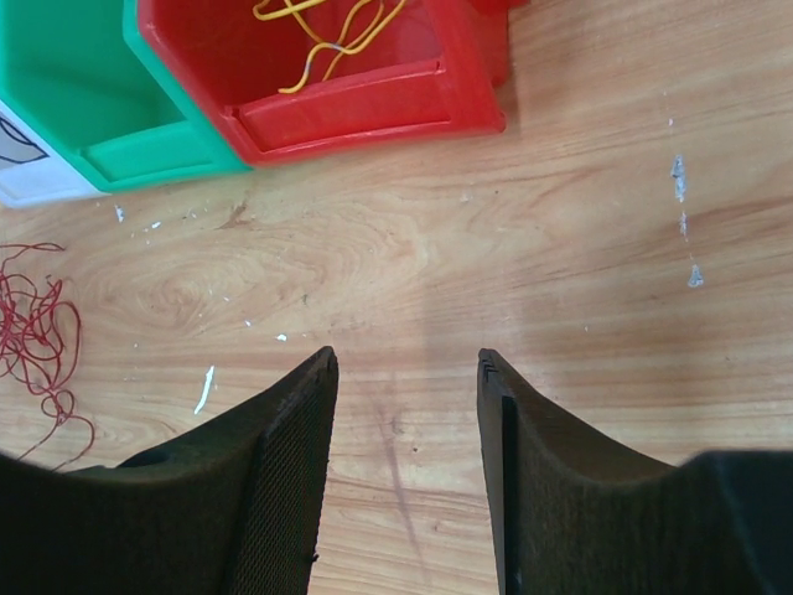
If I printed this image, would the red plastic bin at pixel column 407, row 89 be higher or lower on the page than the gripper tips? The red plastic bin at pixel column 407, row 89 is higher in the image.
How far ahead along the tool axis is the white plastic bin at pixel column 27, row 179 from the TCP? Close to 181 mm.
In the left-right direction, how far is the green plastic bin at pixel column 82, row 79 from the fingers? It's 177 mm left.
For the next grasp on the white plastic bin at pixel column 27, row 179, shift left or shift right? left
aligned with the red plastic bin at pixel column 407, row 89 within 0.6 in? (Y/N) N
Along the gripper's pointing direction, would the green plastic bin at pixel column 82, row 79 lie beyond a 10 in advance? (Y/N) N
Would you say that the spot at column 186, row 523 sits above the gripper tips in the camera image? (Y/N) N.
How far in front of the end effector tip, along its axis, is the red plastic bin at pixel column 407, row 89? Approximately 84 mm.
